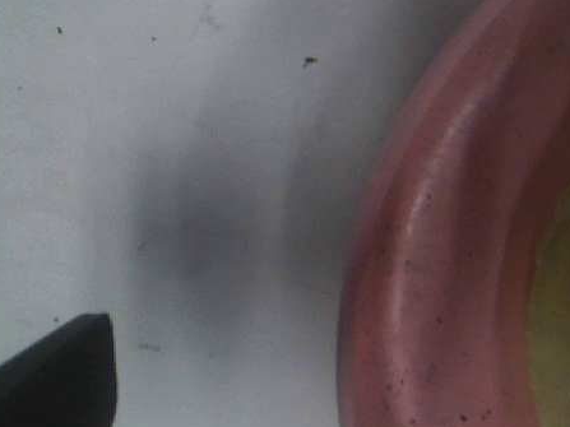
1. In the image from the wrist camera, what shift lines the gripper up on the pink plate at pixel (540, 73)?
Needs 4.1cm right and 4.7cm up to point at the pink plate at pixel (540, 73).
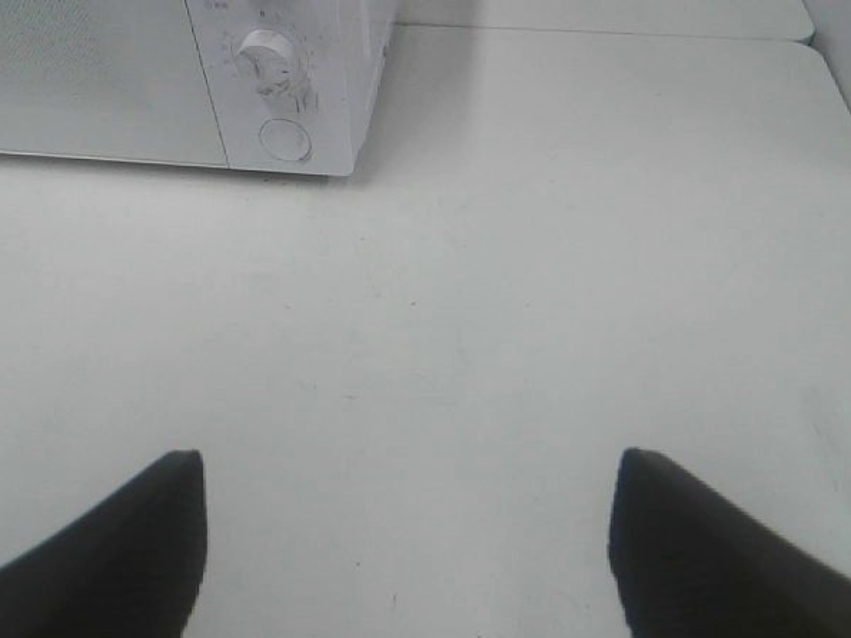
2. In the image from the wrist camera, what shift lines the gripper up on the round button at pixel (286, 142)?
Needs 7.7cm left and 0.7cm up to point at the round button at pixel (286, 142).
